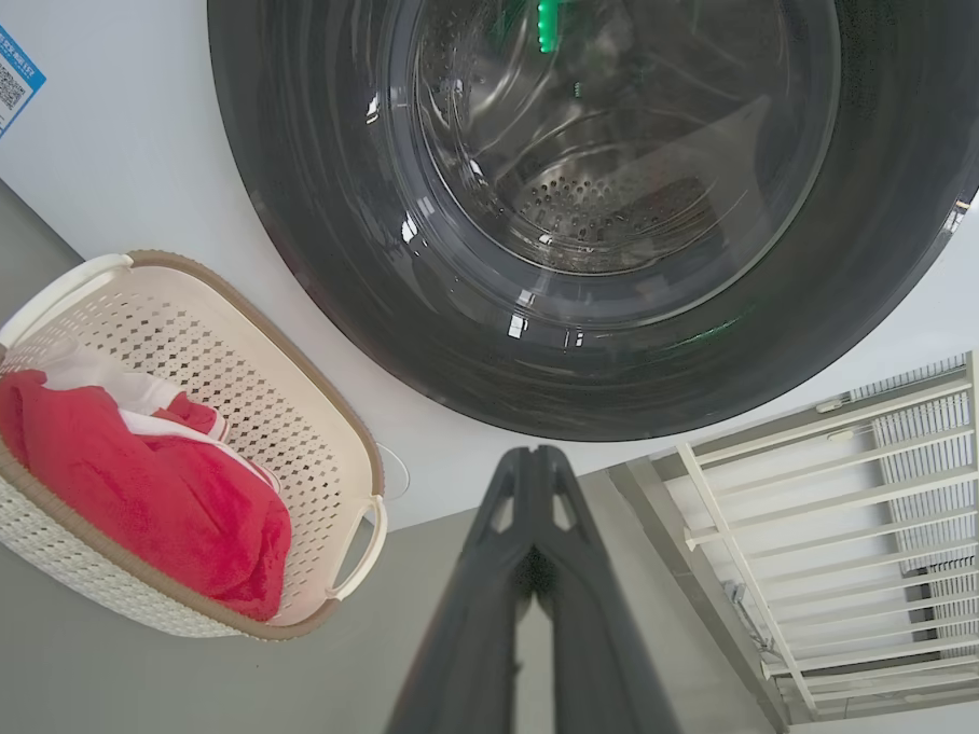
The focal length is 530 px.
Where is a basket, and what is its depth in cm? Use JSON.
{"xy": [140, 305], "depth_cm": 44.3}
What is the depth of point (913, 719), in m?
2.20
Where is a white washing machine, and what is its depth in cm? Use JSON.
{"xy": [605, 222], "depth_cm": 44.5}
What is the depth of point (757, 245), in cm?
40.2
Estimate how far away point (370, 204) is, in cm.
39.7
